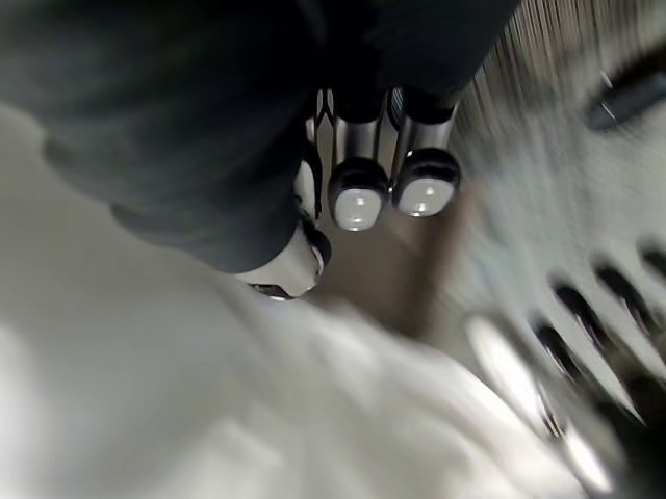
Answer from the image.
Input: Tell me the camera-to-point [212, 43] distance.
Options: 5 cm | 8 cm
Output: 5 cm
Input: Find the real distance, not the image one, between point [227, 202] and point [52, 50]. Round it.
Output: 4 cm
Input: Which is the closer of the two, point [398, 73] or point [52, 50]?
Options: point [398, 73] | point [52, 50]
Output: point [52, 50]
